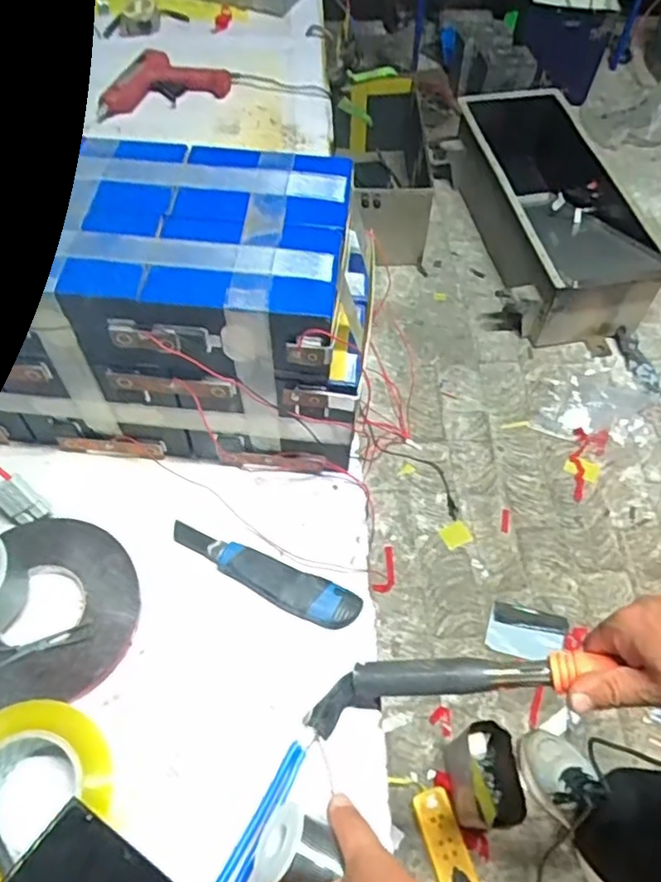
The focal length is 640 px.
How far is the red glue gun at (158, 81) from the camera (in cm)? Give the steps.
Edge pixels: (98, 100), (232, 75)
Physical size parallel to the image plane ~ 22.5 cm
Apparent size = sqrt((232 - 98)**2 + (100 - 75)**2) = 136 px
Distance from the camera = focal length * physical size / apparent size = 640 * 22.5 / 136 = 105.9 cm
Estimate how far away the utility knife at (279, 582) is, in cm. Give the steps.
Edge pixels: (173, 537), (359, 615)
Physical size parallel to the image plane ~ 19.0 cm
Apparent size = sqrt((359 - 173)**2 + (615 - 537)**2) = 202 px
Distance from the camera = focal length * physical size / apparent size = 640 * 19.0 / 202 = 60.2 cm
